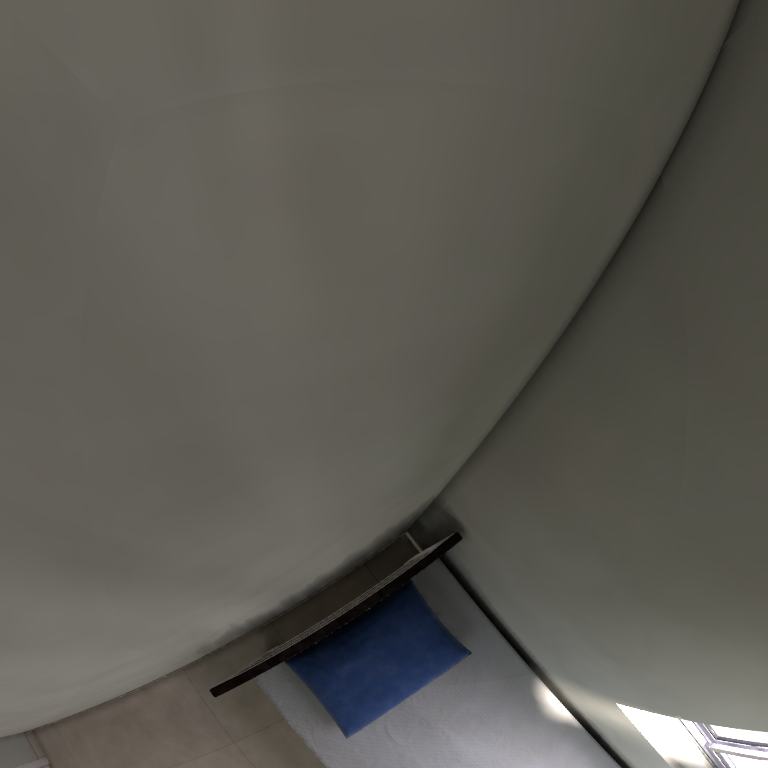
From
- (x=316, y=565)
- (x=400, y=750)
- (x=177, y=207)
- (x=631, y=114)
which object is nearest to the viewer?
(x=177, y=207)

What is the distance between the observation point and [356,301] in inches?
6.08

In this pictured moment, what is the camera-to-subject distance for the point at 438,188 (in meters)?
0.129

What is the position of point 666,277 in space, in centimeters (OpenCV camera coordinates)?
(29.9, -11.3, 32.3)

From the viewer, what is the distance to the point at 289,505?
1.023 feet

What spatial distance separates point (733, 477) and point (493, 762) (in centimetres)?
167.2

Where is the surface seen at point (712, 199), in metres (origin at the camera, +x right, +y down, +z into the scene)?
(0.302, -0.170, 0.236)

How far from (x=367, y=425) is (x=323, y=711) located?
158.2 centimetres

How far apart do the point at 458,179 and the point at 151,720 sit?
2.582 meters

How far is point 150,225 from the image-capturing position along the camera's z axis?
2.96 inches

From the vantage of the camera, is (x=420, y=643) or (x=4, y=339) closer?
(x=4, y=339)

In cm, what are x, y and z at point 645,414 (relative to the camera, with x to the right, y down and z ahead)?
(34.4, 4.0, 42.8)

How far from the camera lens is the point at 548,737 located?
1098 millimetres

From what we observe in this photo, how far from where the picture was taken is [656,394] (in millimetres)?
400

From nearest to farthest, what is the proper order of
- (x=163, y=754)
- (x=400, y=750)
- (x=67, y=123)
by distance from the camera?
(x=67, y=123)
(x=400, y=750)
(x=163, y=754)

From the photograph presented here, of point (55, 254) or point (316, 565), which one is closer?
point (55, 254)

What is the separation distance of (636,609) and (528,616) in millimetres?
623

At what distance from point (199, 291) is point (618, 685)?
1402 millimetres

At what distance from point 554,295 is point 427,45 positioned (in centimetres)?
29.4

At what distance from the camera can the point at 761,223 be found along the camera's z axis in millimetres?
203

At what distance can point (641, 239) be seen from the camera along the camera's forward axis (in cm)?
32.7

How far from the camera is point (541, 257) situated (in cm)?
24.1

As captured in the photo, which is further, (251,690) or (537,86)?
(251,690)
